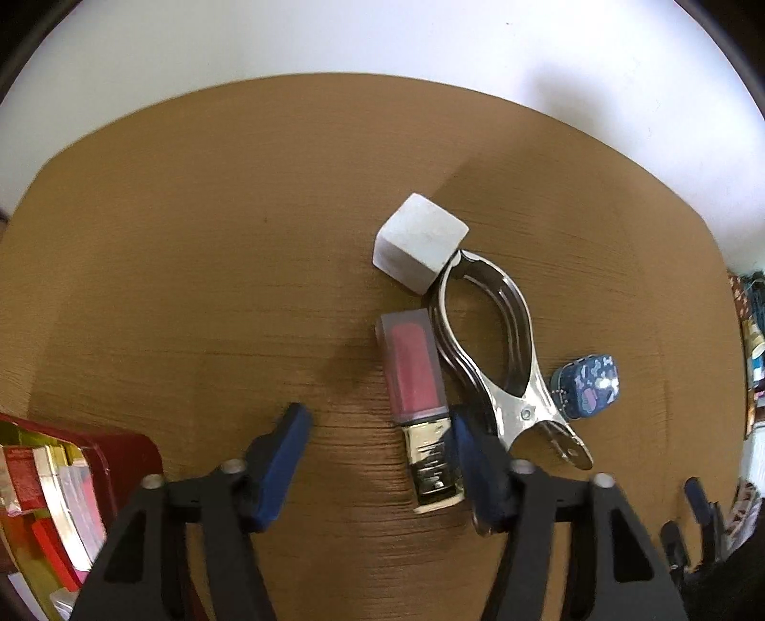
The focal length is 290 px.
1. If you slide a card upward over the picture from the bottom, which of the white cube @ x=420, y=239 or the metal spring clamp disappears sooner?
the metal spring clamp
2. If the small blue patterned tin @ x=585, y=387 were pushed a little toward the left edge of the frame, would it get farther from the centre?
no
